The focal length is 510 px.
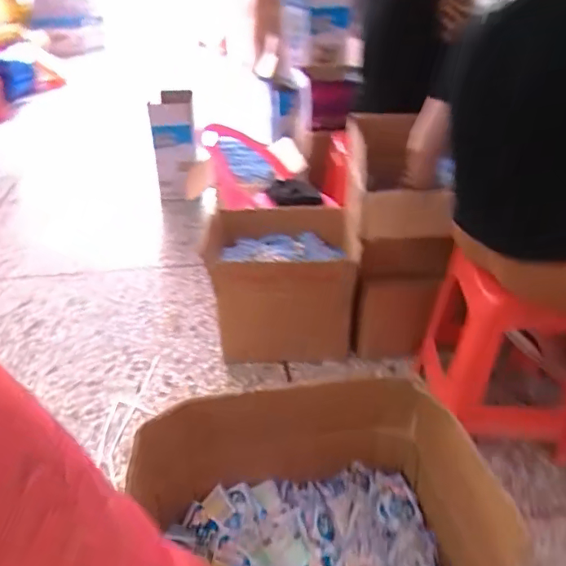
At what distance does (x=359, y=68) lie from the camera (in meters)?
1.94

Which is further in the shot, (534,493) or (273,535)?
(534,493)

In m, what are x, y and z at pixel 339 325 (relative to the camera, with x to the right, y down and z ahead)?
(0.162, 0.120, 1.441)

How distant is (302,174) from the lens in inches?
72.04

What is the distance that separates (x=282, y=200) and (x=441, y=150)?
27.34 inches

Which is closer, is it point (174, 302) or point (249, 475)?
point (249, 475)

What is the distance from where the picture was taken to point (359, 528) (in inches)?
37.46

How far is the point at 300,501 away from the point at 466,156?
2.922 feet

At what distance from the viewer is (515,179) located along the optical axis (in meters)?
1.21

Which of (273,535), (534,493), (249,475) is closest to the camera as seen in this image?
(273,535)

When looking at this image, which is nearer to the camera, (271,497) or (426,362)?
(271,497)

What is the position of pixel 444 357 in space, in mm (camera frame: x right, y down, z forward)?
(476, 221, 1493)

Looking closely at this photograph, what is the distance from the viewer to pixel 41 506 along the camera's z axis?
0.16 m

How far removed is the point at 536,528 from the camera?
117.8 centimetres

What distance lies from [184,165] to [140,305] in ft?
2.06

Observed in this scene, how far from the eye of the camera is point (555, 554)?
1087 millimetres

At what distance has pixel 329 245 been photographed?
1.54 meters

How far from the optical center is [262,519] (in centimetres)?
94.3

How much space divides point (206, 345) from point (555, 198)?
1.06 meters

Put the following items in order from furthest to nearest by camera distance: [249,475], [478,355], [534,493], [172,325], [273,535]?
1. [172,325]
2. [478,355]
3. [534,493]
4. [249,475]
5. [273,535]

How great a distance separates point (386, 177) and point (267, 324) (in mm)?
556

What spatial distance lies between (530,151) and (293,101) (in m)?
1.29

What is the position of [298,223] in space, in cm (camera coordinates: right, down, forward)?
(4.7, -18.7, 157.7)
